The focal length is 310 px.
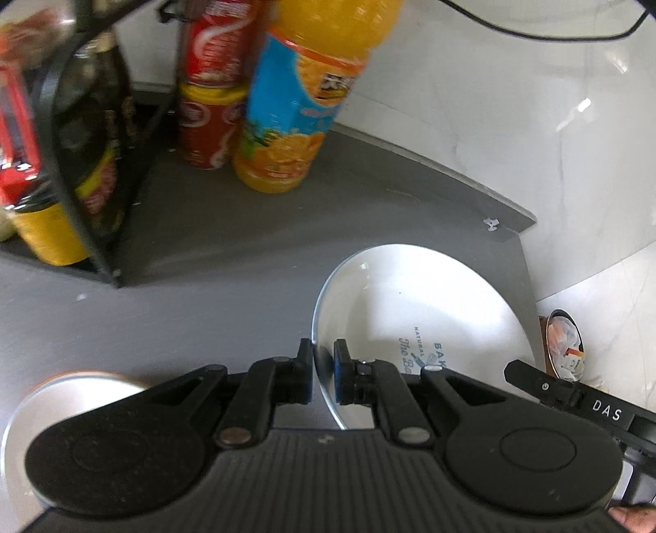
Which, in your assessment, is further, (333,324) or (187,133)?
(187,133)

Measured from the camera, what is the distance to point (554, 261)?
0.648 metres

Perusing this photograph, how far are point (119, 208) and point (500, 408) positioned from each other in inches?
10.11

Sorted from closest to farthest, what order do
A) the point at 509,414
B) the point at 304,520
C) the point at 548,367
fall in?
the point at 304,520, the point at 509,414, the point at 548,367

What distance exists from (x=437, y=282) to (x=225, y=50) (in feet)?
0.806

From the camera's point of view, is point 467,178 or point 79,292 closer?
point 79,292

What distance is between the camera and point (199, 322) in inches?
9.65

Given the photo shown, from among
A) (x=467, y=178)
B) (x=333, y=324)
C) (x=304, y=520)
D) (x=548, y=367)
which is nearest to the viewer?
(x=304, y=520)

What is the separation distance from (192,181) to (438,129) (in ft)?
0.970

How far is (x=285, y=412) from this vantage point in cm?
24.3

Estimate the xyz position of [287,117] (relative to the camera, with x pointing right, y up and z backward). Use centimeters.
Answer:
(-2.9, 12.6, -22.2)

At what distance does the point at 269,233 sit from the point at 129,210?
0.473 ft

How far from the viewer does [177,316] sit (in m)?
0.240

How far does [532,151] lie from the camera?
336 mm

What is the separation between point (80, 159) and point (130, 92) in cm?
11.3

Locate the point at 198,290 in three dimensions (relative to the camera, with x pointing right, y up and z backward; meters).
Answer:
(-0.110, -0.014, -0.255)

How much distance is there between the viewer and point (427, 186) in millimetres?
409

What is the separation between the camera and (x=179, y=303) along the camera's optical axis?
0.245m

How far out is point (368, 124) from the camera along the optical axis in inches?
13.20

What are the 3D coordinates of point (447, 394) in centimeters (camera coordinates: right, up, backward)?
(3.5, -3.3, -7.5)

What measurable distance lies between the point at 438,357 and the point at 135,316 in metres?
0.241

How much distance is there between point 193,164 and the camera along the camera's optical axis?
294 millimetres
